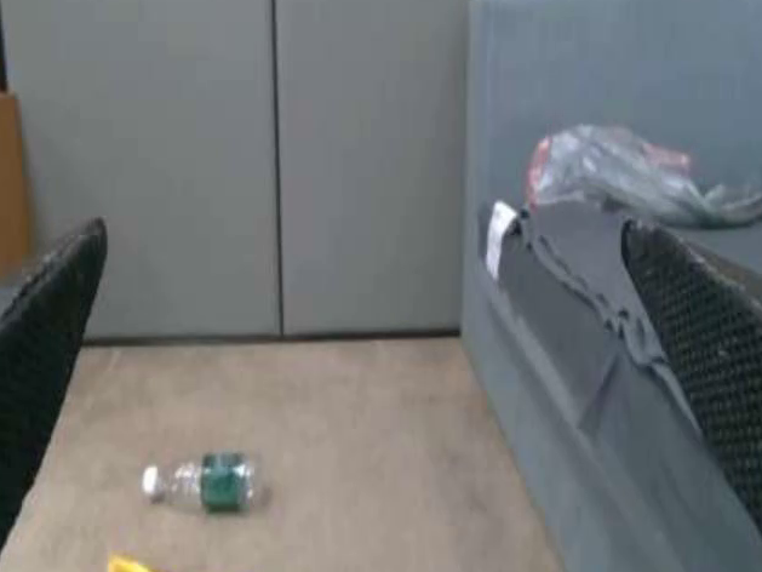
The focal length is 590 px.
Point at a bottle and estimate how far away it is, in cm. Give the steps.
Pixel: (217, 484)
Opposite edges: (143, 482), (259, 482)
Size in pixels = 259 − 143 = 116 px
True size ≈ 17.8 cm
Distance from the camera = focal length × true size ÷ size in pixels = 590 × 17.8 ÷ 116 = 90.5 cm
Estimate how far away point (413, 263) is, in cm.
128.9
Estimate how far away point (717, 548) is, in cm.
39.1
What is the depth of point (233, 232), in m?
1.270
